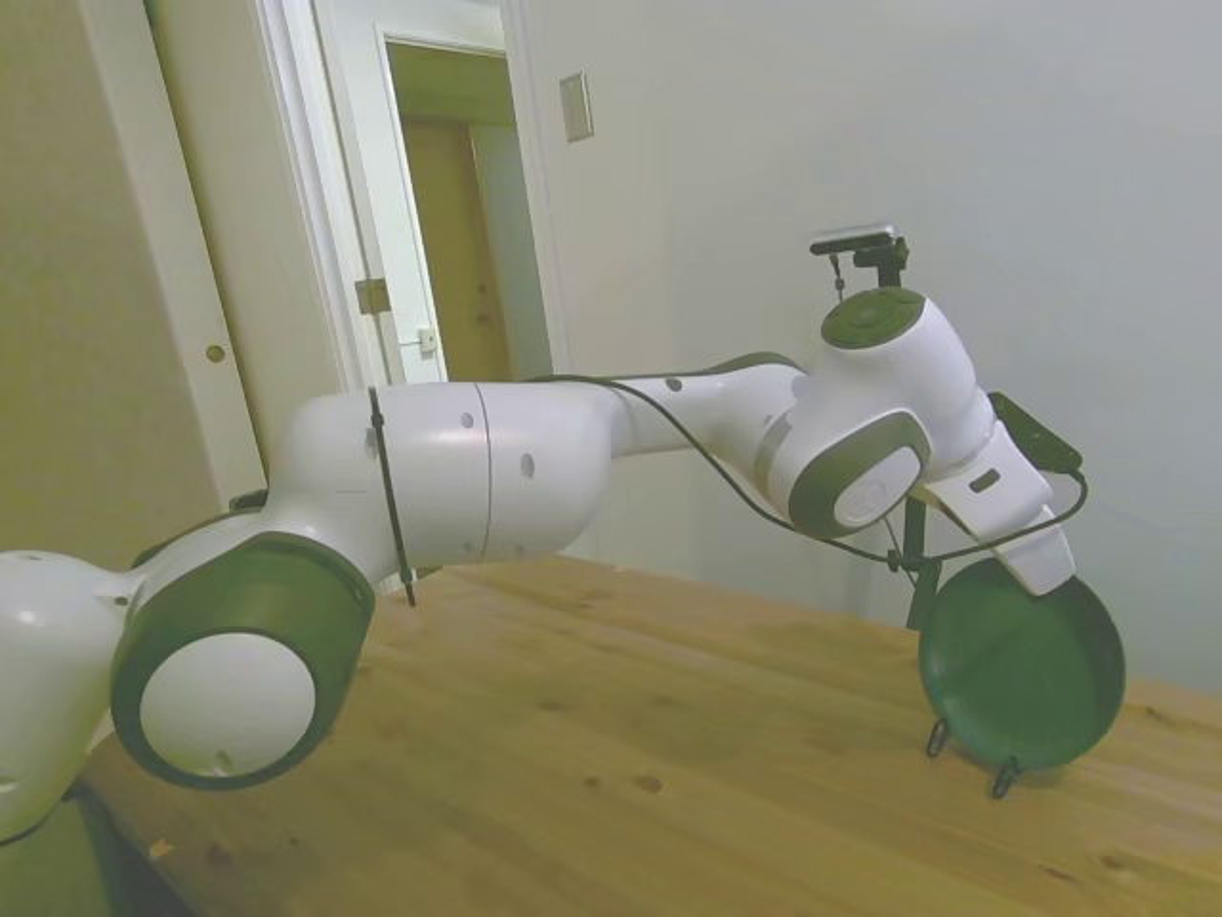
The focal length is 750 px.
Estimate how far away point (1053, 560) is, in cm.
55.1
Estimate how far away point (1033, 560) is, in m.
0.549
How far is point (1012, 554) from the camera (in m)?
0.546
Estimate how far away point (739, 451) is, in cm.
57.6
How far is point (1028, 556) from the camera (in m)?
0.547
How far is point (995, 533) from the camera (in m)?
0.538
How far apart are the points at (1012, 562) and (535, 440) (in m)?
0.368
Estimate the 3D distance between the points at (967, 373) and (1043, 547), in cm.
14.2
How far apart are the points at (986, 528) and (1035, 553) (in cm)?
4.5
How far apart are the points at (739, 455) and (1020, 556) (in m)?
0.214
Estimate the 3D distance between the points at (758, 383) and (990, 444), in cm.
17.3
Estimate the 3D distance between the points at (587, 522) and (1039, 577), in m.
0.350
